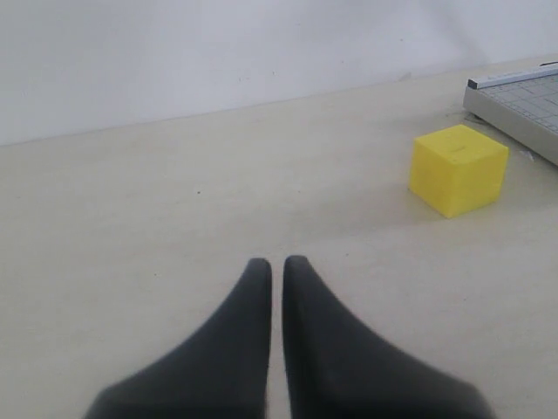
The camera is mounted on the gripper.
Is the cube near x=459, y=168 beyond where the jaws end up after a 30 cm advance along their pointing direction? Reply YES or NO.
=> NO
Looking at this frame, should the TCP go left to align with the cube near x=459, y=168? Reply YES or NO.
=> NO
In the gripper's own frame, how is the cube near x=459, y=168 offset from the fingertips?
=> right by 15.8 cm, then down by 4.2 cm, then forward by 25.8 cm
